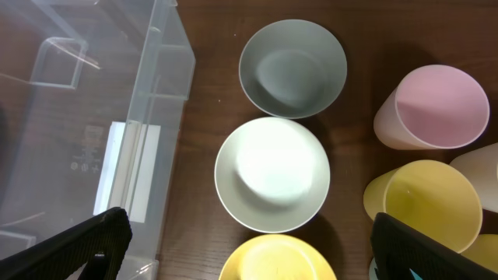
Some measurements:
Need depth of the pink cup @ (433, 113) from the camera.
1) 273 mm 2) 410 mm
1
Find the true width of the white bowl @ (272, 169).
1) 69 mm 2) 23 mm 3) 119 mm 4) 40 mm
3
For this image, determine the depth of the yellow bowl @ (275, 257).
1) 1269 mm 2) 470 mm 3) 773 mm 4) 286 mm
4
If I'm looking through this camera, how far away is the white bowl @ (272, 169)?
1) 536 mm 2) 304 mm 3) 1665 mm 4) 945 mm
2
